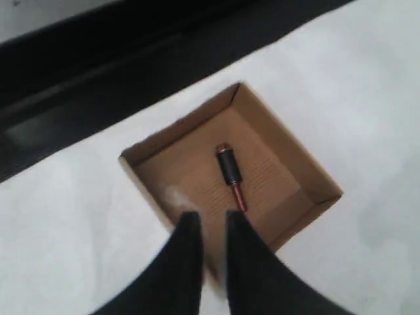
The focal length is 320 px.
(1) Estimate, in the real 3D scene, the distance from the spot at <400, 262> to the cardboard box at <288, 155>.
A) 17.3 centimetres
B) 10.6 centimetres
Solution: A
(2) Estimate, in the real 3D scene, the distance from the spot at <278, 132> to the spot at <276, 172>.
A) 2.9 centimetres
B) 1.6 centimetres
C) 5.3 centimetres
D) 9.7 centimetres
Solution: C
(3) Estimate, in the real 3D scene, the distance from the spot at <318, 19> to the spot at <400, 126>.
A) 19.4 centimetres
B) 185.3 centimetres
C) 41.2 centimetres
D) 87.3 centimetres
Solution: A
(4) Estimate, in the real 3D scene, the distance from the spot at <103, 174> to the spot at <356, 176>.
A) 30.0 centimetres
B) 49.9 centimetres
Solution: A
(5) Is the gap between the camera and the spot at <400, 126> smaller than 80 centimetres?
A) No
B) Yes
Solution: B
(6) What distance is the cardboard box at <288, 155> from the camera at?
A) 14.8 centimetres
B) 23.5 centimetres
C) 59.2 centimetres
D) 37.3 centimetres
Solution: D
